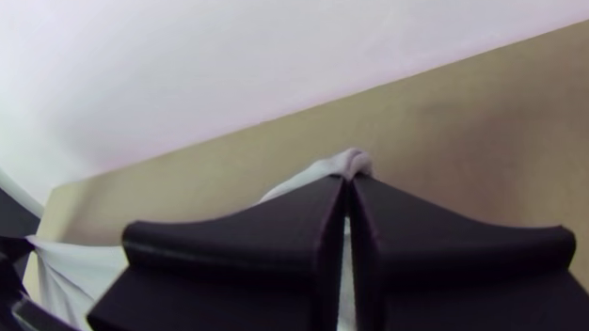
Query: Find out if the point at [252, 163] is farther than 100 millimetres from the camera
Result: yes
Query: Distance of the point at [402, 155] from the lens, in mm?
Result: It's 192 millimetres away.
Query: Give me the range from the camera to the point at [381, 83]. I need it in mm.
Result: 243 millimetres from the camera.
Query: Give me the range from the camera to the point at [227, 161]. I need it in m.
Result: About 0.290 metres.
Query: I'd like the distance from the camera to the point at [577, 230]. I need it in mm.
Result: Around 108 millimetres.
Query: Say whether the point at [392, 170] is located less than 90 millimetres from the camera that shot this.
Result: no
